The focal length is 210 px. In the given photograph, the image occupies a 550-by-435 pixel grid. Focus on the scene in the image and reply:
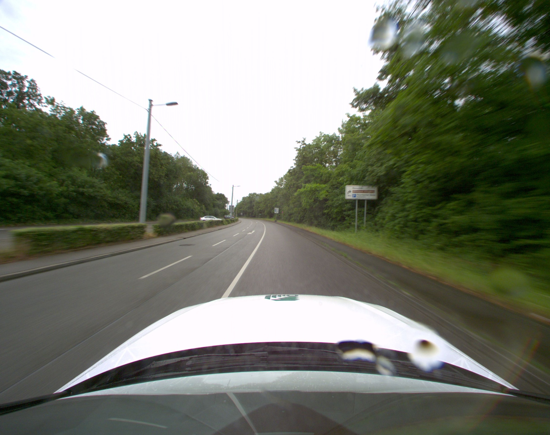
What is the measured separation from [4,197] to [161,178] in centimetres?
2181

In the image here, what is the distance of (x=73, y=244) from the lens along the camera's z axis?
27.9 feet

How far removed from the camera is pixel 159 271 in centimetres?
584

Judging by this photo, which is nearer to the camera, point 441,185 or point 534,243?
point 534,243

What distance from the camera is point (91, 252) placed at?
8225 mm

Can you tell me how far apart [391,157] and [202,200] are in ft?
258

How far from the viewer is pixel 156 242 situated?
11.9 m

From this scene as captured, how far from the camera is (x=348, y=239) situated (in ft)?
36.6

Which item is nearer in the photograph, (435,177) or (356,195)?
(435,177)

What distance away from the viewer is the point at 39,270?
5.77 meters

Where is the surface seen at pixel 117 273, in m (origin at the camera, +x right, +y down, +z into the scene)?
(-4.46, 1.56, 5.70)

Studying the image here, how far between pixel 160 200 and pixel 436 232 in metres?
50.6

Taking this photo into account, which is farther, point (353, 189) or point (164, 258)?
point (353, 189)

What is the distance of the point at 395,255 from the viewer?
22.3 ft

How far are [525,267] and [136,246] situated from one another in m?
14.1

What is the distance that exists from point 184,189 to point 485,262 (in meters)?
72.4

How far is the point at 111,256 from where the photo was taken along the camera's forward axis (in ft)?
26.8

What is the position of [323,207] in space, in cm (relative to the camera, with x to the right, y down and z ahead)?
(504, -103, 2345)

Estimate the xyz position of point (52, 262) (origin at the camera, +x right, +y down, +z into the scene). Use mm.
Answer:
(-7108, 1437, 6469)

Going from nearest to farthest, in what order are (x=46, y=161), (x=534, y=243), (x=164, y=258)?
(x=534, y=243) < (x=164, y=258) < (x=46, y=161)

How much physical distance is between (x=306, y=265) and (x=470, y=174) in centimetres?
627

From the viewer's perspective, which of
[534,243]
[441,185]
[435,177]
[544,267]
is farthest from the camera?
[435,177]

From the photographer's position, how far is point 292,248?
9.87 metres
